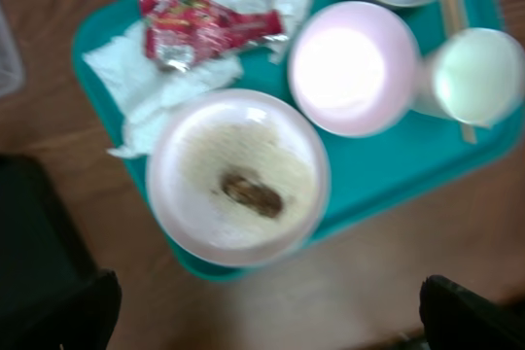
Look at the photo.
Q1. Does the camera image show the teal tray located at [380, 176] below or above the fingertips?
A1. The teal tray located at [380, 176] appears above the fingertips in the camera image.

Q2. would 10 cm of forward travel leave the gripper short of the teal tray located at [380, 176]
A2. Yes.

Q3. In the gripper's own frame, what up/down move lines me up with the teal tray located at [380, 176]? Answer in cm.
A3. The gripper's vertical error to the teal tray located at [380, 176], expressed in its own frame, is 8.4 cm down.

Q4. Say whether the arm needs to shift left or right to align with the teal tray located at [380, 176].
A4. Pretty sure it's right.

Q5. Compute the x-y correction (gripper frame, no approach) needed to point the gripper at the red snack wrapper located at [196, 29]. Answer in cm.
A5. Shift 7.0 cm to the left and 6.6 cm up.

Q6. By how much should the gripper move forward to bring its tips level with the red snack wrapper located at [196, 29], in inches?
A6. Roughly 9.9 in ahead of the tips.

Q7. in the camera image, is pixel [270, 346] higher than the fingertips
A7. No.

